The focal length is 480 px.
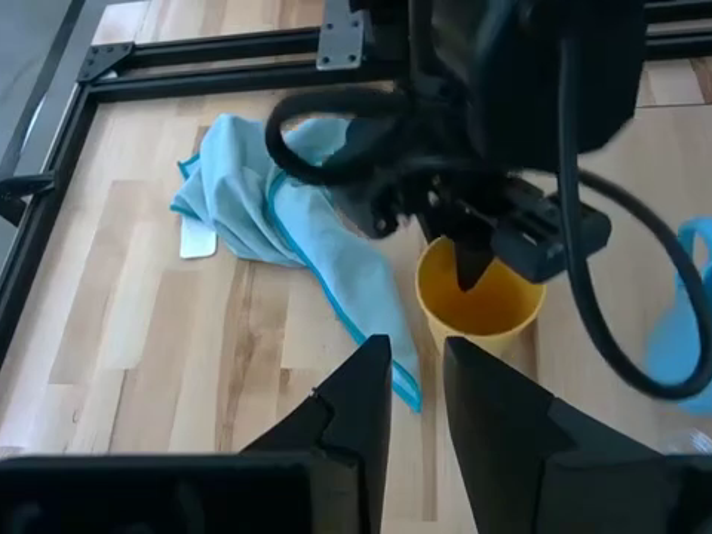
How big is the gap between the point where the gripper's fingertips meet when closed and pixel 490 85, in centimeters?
10.6

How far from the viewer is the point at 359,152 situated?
24.2cm

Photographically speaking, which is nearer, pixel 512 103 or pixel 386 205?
pixel 512 103

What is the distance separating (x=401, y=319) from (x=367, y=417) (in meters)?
0.341

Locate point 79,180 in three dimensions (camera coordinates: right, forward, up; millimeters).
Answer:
(-311, 550, 98)

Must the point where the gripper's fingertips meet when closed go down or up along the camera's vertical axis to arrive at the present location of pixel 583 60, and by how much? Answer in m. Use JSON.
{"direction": "up", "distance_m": 0.091}

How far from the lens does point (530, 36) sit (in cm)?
15.6

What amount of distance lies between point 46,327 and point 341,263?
30.0cm

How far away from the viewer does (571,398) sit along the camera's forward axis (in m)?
0.325

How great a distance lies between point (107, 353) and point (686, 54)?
2.116 ft

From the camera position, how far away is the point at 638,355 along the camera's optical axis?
0.330m

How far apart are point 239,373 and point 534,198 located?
0.954ft

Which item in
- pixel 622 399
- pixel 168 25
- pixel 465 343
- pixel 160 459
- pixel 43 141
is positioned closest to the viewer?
pixel 160 459

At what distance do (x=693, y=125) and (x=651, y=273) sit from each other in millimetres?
190

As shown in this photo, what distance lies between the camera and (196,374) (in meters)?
0.426

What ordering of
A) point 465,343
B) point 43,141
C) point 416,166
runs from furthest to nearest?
point 43,141
point 416,166
point 465,343

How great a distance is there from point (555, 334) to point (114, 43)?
628 mm

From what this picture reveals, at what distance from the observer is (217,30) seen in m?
0.630

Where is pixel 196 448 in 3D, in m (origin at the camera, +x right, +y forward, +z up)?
(-0.131, 0.398, -0.150)

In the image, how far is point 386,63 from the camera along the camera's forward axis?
1.706ft

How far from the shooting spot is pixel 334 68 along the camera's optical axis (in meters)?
0.534

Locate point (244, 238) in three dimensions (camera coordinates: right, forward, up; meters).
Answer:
(-0.100, 0.435, 0.026)

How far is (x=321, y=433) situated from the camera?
63 mm

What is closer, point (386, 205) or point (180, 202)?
point (386, 205)

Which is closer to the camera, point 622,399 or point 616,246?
point 622,399

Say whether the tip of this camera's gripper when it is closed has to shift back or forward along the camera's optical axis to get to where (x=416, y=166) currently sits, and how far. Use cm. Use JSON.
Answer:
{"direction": "forward", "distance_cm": 12.6}

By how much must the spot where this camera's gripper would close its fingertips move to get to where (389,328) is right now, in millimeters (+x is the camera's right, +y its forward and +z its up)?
(14, 291, -31)
